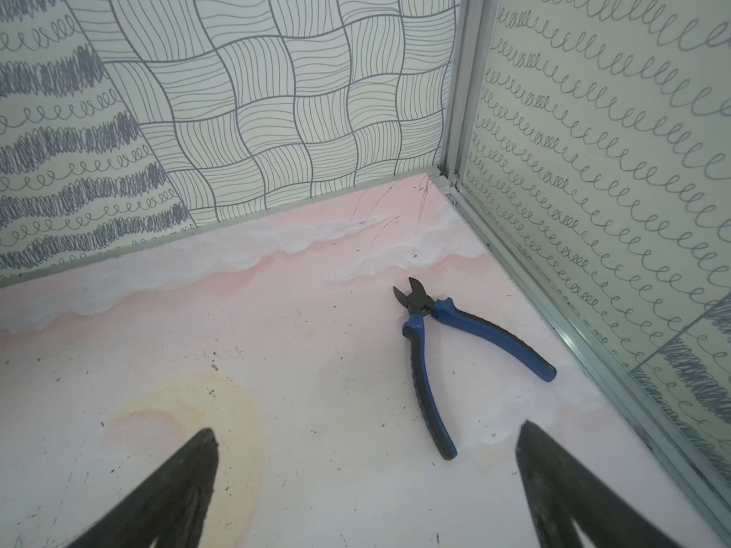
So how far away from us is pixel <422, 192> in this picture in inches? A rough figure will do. around 17in
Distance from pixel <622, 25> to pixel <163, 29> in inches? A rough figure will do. around 15in
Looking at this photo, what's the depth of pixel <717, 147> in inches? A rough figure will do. around 8in
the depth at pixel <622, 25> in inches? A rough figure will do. around 9in
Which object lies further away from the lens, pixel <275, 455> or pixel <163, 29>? pixel <163, 29>
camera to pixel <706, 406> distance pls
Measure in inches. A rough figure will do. around 10in
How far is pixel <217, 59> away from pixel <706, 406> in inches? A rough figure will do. around 21in
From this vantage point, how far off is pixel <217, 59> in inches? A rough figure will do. around 12in
